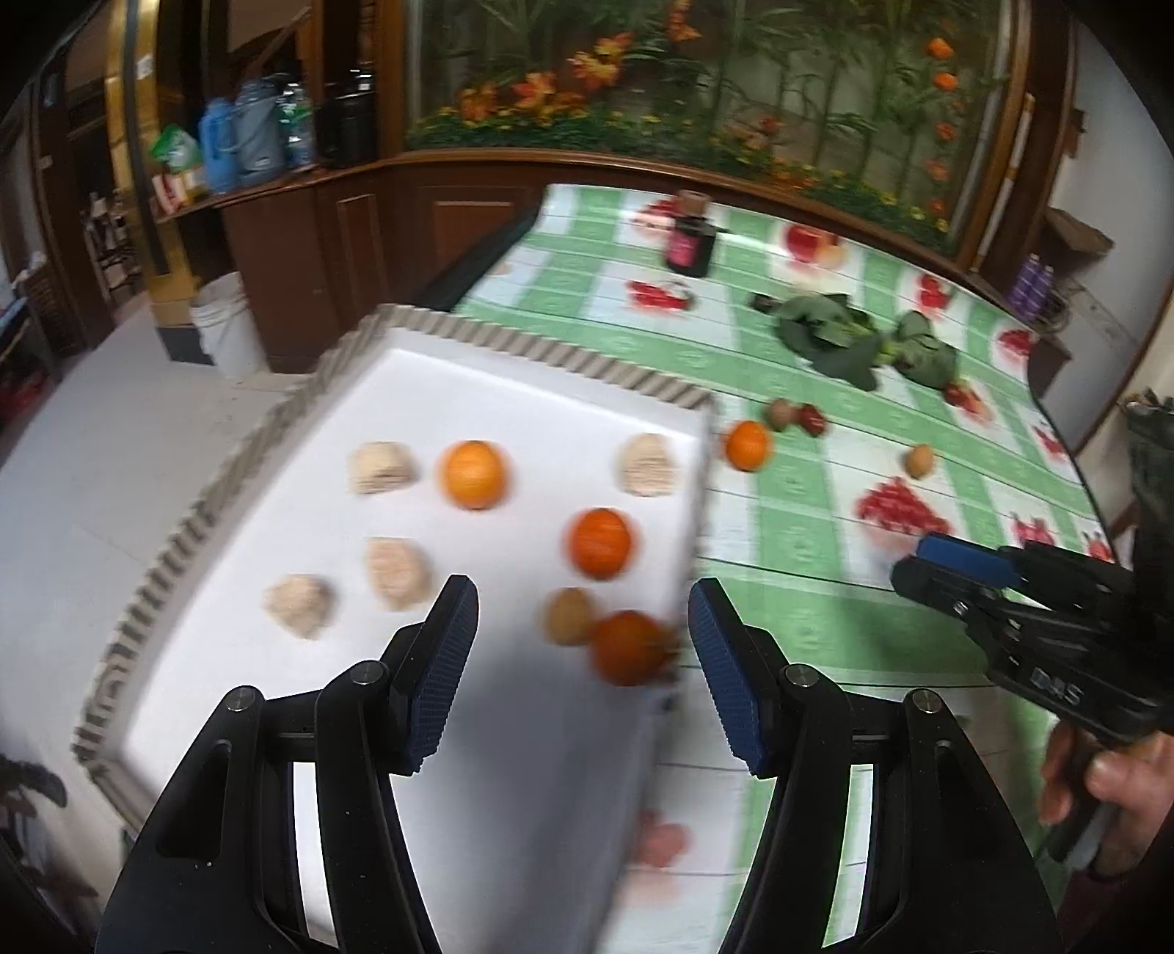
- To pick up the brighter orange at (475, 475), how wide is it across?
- 0.033 metres
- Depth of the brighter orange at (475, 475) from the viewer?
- 0.206 metres
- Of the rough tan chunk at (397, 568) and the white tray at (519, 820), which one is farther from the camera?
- the rough tan chunk
